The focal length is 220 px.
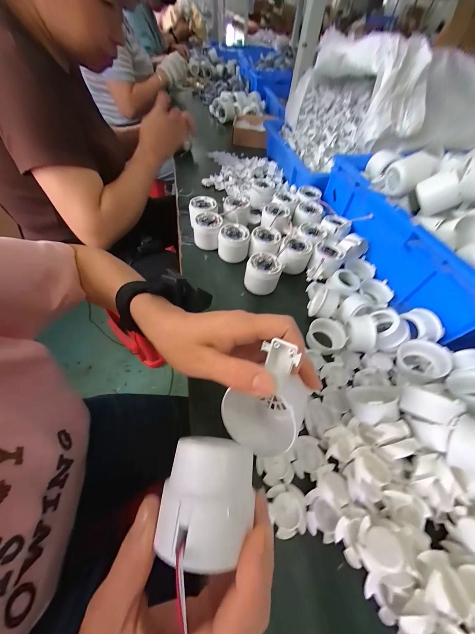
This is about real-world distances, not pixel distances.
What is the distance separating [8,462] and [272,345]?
0.226 m

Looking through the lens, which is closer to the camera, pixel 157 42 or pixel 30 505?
pixel 30 505

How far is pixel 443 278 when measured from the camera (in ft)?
0.975

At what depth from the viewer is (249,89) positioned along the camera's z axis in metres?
1.005

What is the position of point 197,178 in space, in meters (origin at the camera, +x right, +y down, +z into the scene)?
(-0.132, -0.458, 0.716)

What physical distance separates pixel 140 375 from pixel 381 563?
1.031 metres

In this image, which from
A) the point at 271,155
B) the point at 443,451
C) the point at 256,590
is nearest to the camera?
the point at 256,590

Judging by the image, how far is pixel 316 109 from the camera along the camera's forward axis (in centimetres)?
62.5

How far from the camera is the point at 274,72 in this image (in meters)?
1.013

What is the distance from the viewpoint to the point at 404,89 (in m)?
0.405

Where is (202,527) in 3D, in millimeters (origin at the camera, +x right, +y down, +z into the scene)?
(-17, 103, 106)

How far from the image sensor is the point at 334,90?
1.933 feet

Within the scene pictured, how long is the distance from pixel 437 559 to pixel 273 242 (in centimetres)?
41.1

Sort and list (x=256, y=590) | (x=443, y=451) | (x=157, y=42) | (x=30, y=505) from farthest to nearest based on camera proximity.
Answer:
1. (x=157, y=42)
2. (x=443, y=451)
3. (x=30, y=505)
4. (x=256, y=590)

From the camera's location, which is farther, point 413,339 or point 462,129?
point 462,129

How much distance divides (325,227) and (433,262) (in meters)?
0.190

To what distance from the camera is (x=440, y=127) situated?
1.471ft

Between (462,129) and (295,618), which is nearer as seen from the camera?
(295,618)

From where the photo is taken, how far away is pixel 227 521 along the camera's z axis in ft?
0.354

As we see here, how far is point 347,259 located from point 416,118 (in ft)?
1.031

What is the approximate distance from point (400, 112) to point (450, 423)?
0.555 metres

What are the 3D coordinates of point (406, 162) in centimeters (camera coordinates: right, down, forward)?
(29.5, -27.0, 37.7)

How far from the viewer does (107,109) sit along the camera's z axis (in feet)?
2.931
